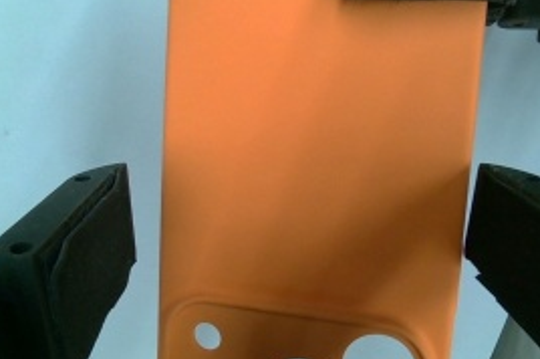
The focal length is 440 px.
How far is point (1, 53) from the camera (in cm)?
18.1
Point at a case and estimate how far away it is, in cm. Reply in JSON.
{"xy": [321, 170], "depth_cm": 10.1}
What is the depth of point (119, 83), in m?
0.193
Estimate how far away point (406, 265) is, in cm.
10.1
